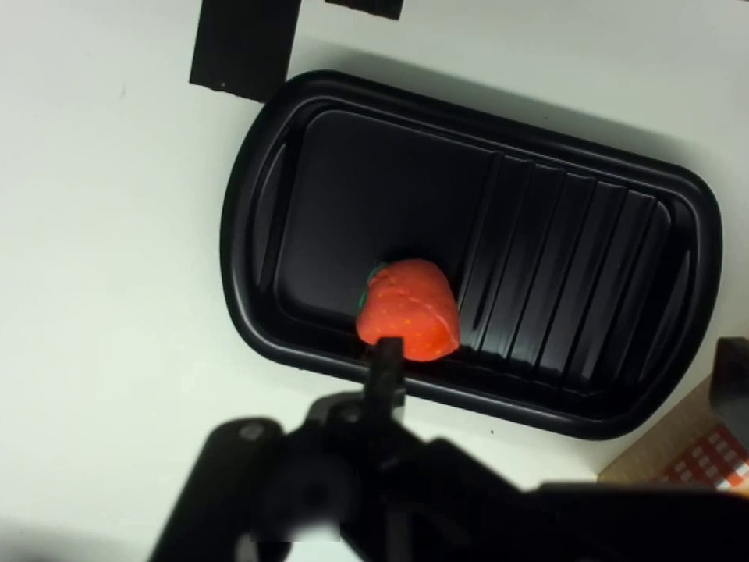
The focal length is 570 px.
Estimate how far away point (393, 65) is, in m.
0.302
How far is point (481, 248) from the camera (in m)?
0.322
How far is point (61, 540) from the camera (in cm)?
37.3
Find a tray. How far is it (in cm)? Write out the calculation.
Position in the image: (381, 179)
Opposite edges: (225, 194), (706, 327)
Size in the image = √((706 − 225)² + (327 − 194)²) = 499 px
Real size ≈ 26.2 cm
Depth = focal length × real size ÷ size in the image = 570 × 26.2 ÷ 499 = 29.9 cm
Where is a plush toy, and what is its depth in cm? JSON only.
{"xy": [412, 307], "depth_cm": 27.9}
